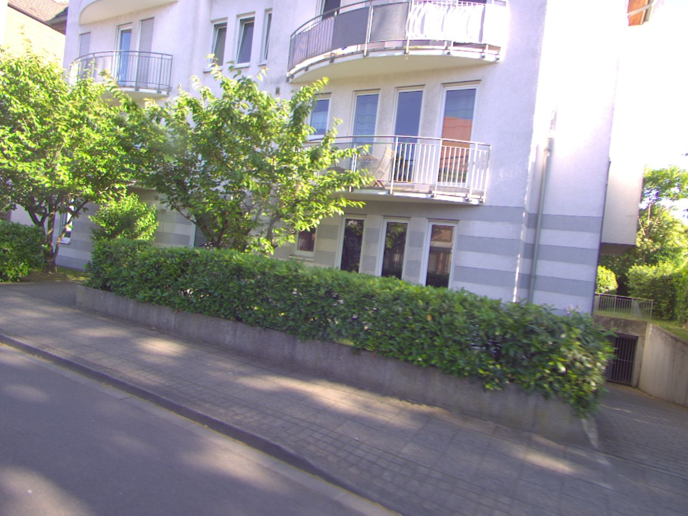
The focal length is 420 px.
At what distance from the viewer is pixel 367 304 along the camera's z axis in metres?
4.81

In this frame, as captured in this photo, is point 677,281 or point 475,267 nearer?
point 475,267

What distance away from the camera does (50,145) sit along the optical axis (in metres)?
9.48

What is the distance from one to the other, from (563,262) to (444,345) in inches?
205

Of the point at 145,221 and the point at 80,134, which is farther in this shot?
the point at 145,221

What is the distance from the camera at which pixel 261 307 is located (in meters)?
5.60

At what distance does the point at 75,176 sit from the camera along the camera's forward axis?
10536 millimetres

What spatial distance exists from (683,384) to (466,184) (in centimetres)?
953

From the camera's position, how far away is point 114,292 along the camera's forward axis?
7215 mm

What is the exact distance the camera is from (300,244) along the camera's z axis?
34.4 feet

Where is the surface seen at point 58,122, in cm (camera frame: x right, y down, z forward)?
(-679, -310, 1045)

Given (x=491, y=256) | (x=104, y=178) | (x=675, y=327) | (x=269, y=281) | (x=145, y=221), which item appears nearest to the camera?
(x=269, y=281)

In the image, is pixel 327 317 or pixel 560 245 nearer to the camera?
pixel 327 317

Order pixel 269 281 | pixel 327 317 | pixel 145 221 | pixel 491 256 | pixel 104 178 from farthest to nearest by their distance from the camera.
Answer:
pixel 145 221
pixel 104 178
pixel 491 256
pixel 269 281
pixel 327 317

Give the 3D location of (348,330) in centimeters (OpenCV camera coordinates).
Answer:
(6, 82, 493)

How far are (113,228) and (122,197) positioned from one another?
316 centimetres

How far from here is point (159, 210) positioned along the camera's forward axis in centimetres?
1305

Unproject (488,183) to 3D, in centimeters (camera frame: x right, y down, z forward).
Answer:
(287, -141, 833)

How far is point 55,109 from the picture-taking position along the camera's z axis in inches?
390

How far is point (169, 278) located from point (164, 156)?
8.48 ft

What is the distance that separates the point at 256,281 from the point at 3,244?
6.89 metres

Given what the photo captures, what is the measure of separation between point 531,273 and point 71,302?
347 inches

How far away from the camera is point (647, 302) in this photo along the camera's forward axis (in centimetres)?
1900
